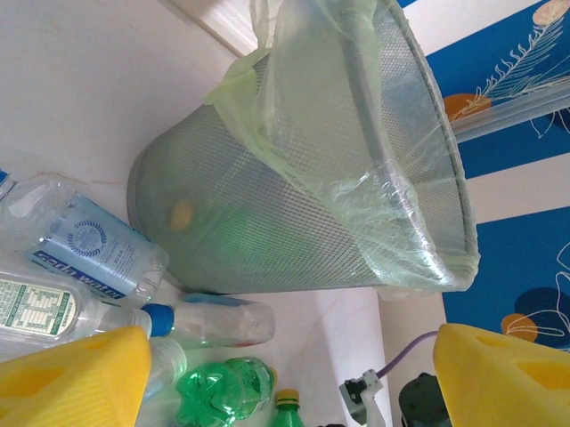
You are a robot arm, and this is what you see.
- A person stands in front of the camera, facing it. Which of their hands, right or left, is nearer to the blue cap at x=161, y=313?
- right
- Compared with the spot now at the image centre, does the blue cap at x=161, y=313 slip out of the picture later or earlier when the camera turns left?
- later
